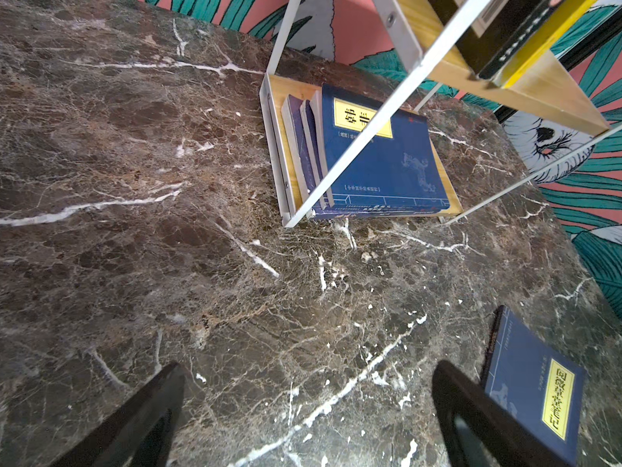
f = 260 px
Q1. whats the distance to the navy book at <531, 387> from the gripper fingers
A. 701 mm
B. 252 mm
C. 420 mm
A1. C

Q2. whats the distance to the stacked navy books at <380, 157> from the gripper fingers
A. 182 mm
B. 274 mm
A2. B

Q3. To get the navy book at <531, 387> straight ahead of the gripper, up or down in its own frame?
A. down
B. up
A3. A

